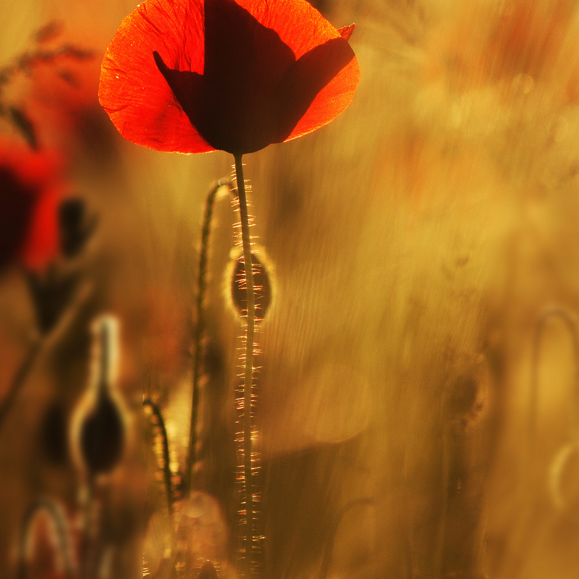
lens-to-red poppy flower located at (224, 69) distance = 31 cm.
